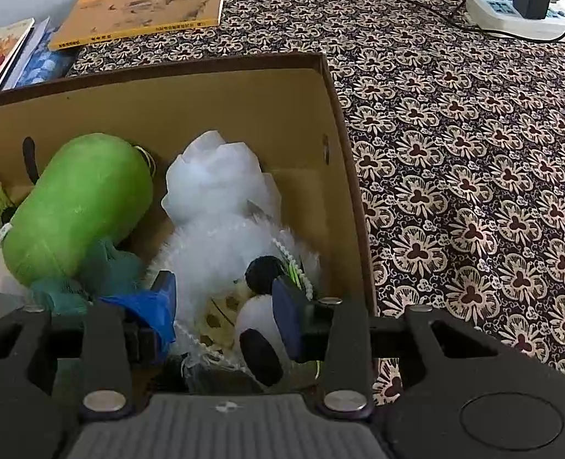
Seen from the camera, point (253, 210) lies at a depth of 23 centimeters.
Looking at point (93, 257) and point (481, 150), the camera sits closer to point (93, 257).
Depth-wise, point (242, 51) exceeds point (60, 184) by 21 centimeters.
